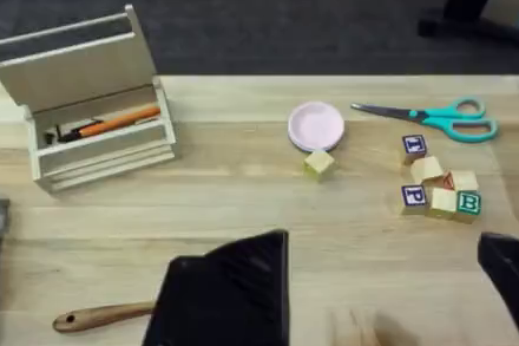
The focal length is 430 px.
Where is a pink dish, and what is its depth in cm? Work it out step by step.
Location: (314, 122)
Endpoints: (288, 126), (343, 126)
Span in pixels = 343 − 288 = 55 px
Actual span ≈ 8.0 cm
Distance = focal length × actual span / span in pixels = 430 × 8.0 / 55 = 62.5 cm
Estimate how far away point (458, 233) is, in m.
0.563
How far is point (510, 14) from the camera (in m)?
1.836
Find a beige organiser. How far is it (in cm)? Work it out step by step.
Location: (89, 80)
Endpoints: (25, 112), (157, 76)
Span in pixels = √((157 − 25)² + (112 − 76)²) = 137 px
Actual span ≈ 18.6 cm
Distance = focal length × actual span / span in pixels = 430 × 18.6 / 137 = 58.4 cm
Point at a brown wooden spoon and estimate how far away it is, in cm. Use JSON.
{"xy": [84, 319], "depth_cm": 50.0}
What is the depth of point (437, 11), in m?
2.033
